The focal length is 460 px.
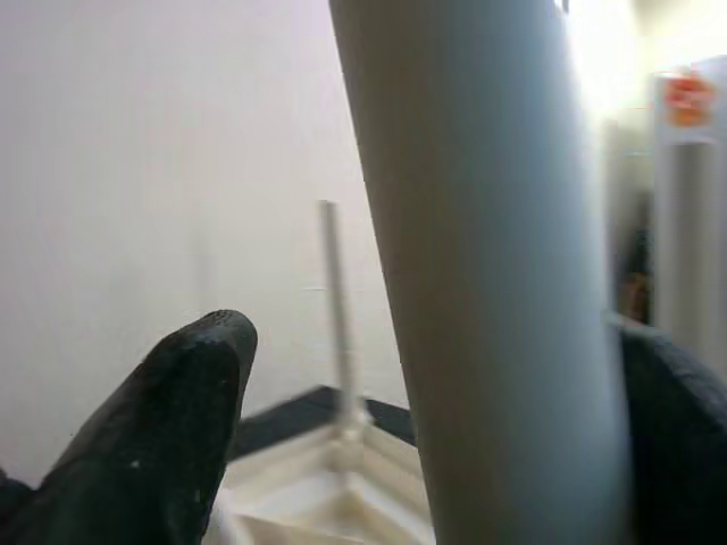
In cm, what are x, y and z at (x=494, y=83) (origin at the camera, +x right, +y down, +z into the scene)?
(1.7, -2.5, 6.0)

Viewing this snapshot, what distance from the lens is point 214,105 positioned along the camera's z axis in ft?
2.569

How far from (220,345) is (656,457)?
0.070 metres

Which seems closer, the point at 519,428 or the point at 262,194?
the point at 519,428

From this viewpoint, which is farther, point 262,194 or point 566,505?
point 262,194

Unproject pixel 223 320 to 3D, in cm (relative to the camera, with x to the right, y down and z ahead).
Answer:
(-2.8, 0.9, 9.0)

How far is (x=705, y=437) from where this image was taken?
2.41 inches

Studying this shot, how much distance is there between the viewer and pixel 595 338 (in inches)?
2.64

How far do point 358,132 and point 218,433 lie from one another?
53 millimetres

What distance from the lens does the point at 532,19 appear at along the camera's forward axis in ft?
0.197

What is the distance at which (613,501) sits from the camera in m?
0.068

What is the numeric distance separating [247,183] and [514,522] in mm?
812

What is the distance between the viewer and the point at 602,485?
67mm

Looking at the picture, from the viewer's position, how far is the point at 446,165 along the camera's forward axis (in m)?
0.062

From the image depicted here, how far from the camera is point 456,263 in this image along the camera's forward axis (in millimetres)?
63

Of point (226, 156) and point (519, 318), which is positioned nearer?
point (519, 318)

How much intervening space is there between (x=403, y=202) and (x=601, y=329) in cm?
3.5

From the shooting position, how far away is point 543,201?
0.205 ft

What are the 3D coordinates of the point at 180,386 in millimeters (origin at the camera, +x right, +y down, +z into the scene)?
(-28, 17, 68)

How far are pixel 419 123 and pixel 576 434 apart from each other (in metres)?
0.049
